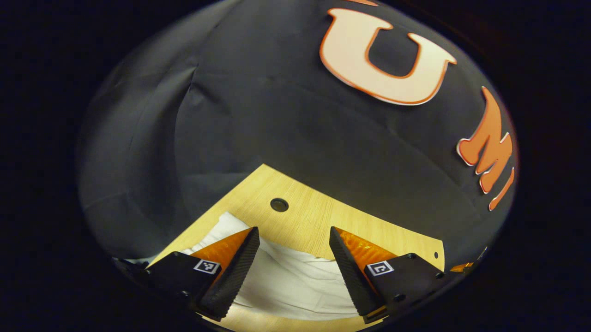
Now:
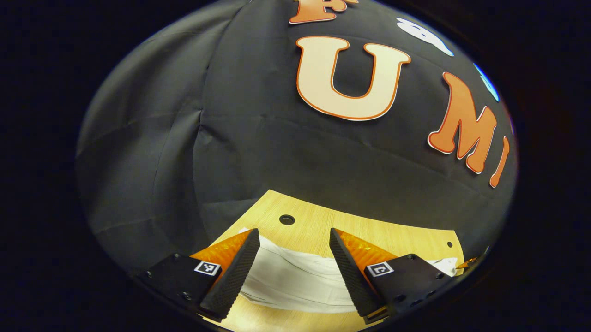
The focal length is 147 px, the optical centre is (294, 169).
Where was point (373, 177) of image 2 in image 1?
[386, 168]
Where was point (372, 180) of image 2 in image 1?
[385, 171]
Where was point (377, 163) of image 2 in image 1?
[394, 155]
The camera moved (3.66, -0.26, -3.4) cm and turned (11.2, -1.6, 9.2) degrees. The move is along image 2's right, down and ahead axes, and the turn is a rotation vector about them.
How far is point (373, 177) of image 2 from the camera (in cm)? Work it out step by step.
Same point in image 1: (386, 168)
Lens distortion: too large to triangulate
Depth ≈ 35.3 cm
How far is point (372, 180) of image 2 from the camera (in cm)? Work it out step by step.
Same point in image 1: (385, 171)
Lens distortion: too large to triangulate
Depth ≈ 35.7 cm
